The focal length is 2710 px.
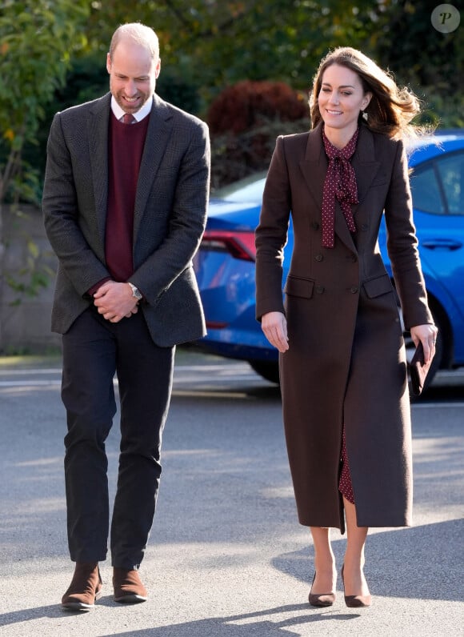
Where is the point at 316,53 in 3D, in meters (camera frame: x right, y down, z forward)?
(1.18, -3.71, 37.94)

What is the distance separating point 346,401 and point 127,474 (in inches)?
32.5

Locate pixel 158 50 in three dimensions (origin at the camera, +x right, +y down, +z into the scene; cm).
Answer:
(-25, -89, 903)

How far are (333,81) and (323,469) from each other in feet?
4.27

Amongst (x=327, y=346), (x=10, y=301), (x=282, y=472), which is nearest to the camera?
(x=327, y=346)

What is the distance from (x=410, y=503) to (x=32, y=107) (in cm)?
1479

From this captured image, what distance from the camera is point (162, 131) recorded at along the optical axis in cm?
912

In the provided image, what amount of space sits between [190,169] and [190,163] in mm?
20

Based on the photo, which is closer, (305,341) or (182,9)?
(305,341)

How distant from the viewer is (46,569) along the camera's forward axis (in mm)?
9961

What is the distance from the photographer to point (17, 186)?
24.8 m

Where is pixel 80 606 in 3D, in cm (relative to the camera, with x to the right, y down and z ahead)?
(-49, 94, 880)

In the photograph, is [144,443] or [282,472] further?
[282,472]

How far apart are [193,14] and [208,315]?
932 inches

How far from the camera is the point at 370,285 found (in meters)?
9.09

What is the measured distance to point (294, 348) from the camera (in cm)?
917

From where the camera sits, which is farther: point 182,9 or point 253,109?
point 182,9

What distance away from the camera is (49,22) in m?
22.7

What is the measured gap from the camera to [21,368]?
21.7m

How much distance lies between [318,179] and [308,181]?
52mm

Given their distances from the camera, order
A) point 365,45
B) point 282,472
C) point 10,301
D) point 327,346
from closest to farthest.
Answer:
point 327,346 < point 282,472 < point 10,301 < point 365,45

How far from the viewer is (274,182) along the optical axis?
920cm

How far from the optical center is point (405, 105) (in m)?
9.21
